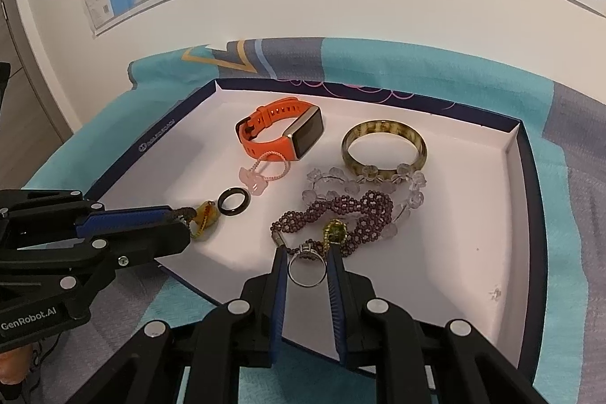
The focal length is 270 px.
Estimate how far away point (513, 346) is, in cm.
8.0
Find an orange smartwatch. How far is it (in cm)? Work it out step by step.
Position in the image: (302, 134)
Opposite edges: (243, 146), (322, 117)
Size in pixels = √((322 − 243)² + (146 − 117)²) = 84 px
Actual size ≈ 6.3 cm
Depth = focal length × actual size / size in pixels = 270 × 6.3 / 84 = 20.2 cm
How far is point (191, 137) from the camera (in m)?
0.25
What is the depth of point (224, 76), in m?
0.36
